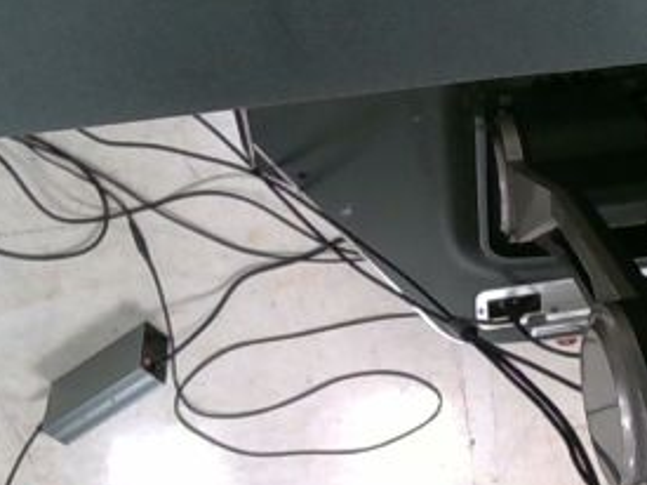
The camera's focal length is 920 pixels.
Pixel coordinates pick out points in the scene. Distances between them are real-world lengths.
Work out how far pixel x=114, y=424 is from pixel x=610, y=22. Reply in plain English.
The segment joining pixel x=114, y=424 and pixel x=610, y=22 has a length of 42.7 in.
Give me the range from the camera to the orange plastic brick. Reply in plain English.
I don't see any orange plastic brick in this image.
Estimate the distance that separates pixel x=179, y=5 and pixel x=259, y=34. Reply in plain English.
In the real scene, pixel x=179, y=5 and pixel x=259, y=34 are separated by 0.6 in, point to point.
